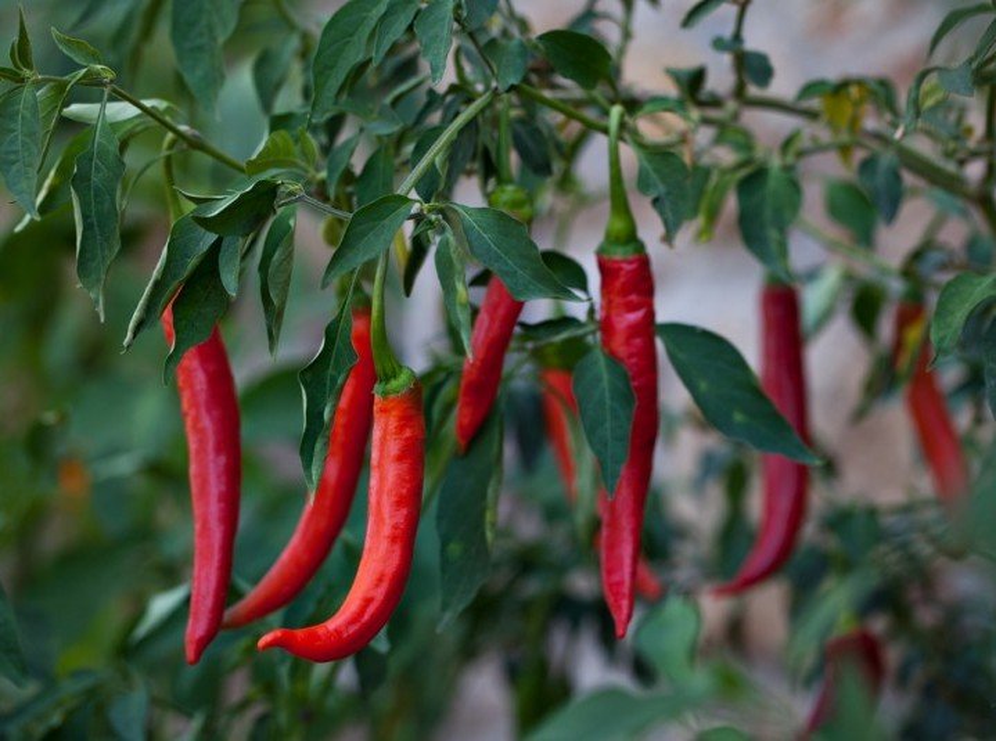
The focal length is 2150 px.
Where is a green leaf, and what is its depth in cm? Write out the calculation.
Pixel: (97, 209)
Endpoints: (101, 117), (101, 319)
Apparent span = 319 − 117 = 202 px
True span ≈ 5.1 cm
Distance from the camera = focal length × true span / apparent span = 2150 × 5.1 / 202 = 54.3 cm
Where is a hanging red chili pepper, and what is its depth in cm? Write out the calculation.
Pixel: (640, 367)
Endpoints: (619, 110), (624, 633)
Apparent span = √((624 − 619)² + (633 − 110)²) = 523 px
True span ≈ 14.6 cm
Distance from the camera = focal length × true span / apparent span = 2150 × 14.6 / 523 = 60.0 cm
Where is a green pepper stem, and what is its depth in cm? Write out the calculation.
Pixel: (618, 187)
Endpoints: (612, 105), (621, 243)
Apparent span = √((621 − 612)² + (243 − 105)²) = 138 px
True span ≈ 3.9 cm
Distance from the camera = focal length × true span / apparent span = 2150 × 3.9 / 138 = 60.8 cm
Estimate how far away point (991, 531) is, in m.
0.401
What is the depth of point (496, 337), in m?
0.588
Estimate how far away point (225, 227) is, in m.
0.526
